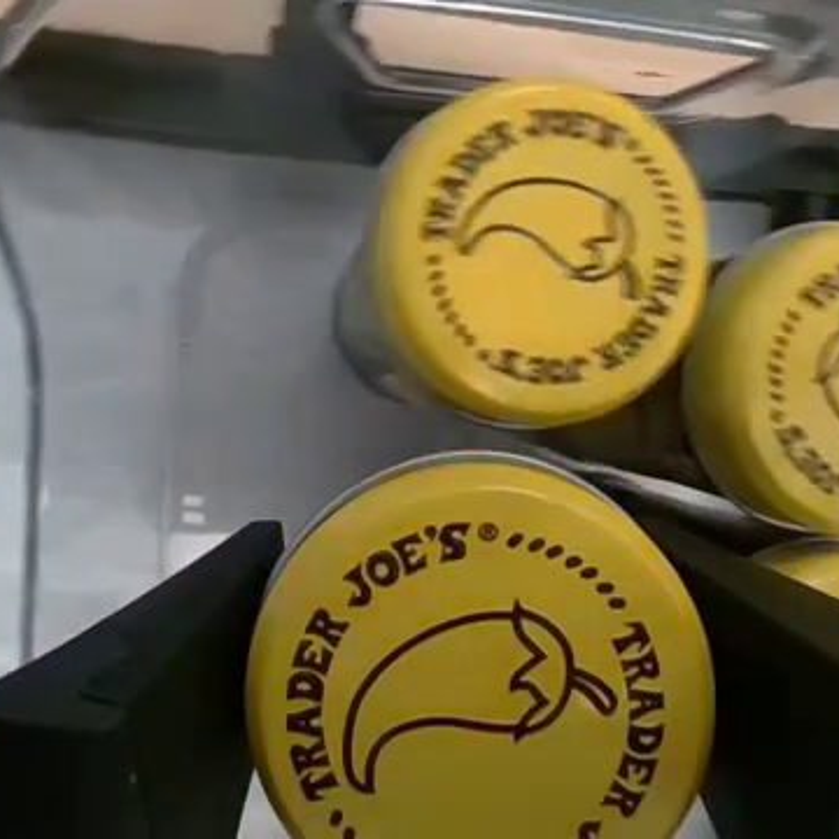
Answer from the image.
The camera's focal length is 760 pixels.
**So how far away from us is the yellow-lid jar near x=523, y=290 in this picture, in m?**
0.107m

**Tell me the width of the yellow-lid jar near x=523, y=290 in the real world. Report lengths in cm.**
4.9cm

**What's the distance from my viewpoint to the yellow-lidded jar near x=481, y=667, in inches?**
2.9in

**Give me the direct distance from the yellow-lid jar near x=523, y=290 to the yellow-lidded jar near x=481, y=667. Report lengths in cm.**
5.5cm

